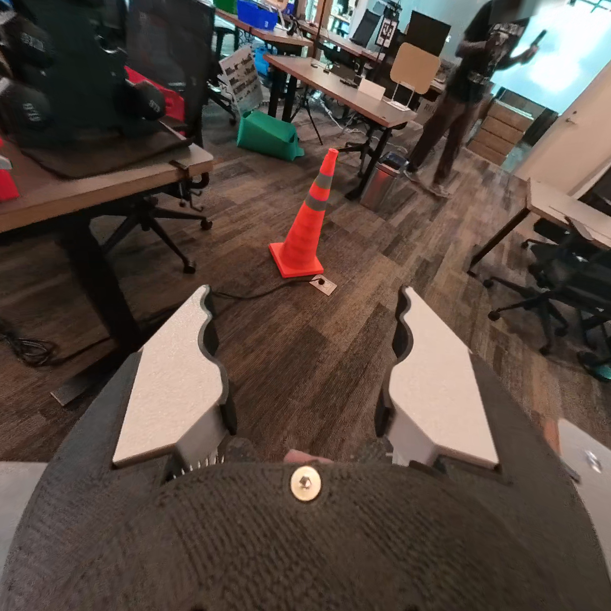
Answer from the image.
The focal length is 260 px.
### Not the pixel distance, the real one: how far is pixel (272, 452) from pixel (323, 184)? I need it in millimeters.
1241 mm

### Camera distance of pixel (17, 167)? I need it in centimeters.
50.8 cm

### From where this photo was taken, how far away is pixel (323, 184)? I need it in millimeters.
1286 mm

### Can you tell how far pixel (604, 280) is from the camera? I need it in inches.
59.4 in

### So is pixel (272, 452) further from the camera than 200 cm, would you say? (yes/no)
no

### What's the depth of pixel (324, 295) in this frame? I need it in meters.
1.597 m

